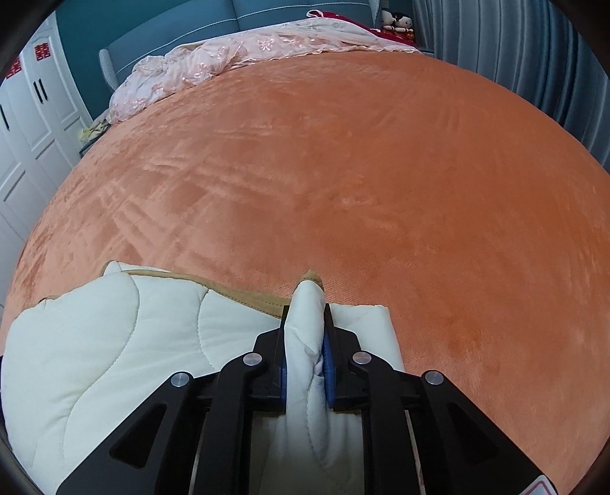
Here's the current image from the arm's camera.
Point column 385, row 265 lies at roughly 0.135 m from the camera.
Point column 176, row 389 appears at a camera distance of 0.059 m.
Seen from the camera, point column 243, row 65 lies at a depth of 0.789 m.
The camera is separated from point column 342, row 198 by 0.174 m.
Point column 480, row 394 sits 0.082 m from the camera.
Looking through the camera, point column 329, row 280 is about 0.136 m away.
